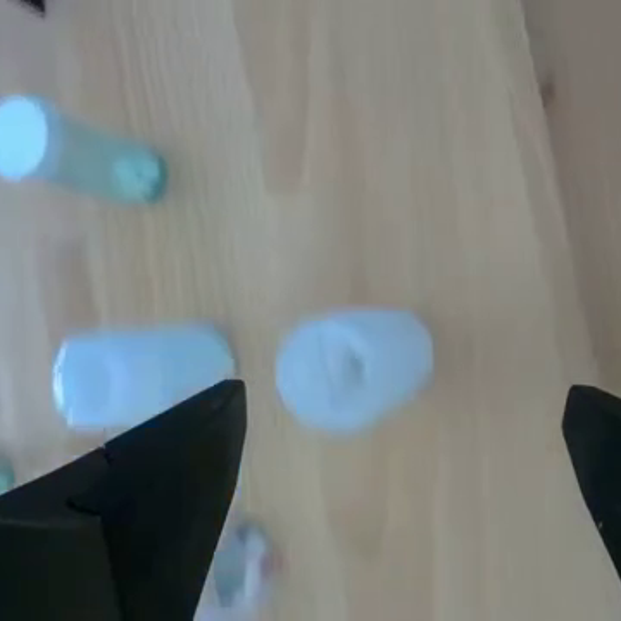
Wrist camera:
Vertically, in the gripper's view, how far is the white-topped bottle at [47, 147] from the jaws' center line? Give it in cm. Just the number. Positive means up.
4.6
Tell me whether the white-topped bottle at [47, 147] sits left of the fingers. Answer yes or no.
yes
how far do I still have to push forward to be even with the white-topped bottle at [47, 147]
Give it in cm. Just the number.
8.4
